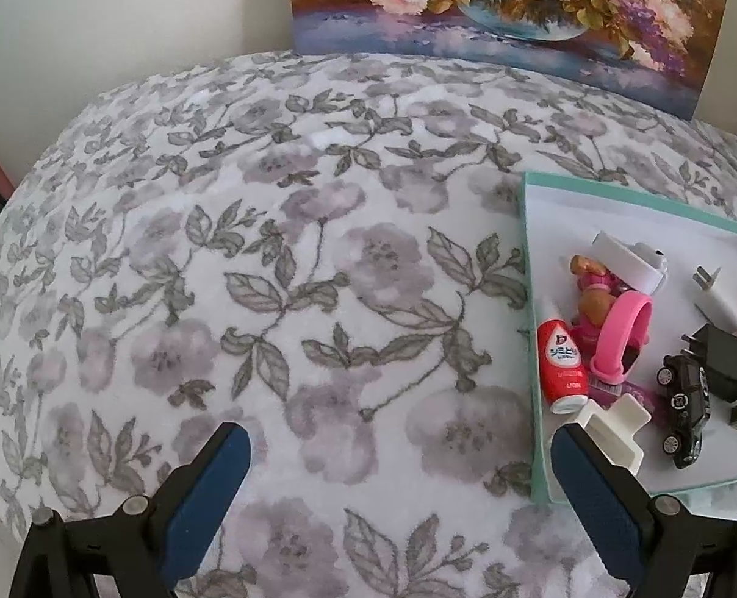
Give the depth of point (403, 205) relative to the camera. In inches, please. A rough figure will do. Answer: 11 inches.
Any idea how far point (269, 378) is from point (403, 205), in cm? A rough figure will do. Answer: My estimate is 16 centimetres.
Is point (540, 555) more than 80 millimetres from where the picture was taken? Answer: yes
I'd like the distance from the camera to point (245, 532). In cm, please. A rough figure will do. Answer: Looks like 18 centimetres.
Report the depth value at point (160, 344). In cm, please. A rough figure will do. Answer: I'd say 24 centimetres.
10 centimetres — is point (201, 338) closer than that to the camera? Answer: no
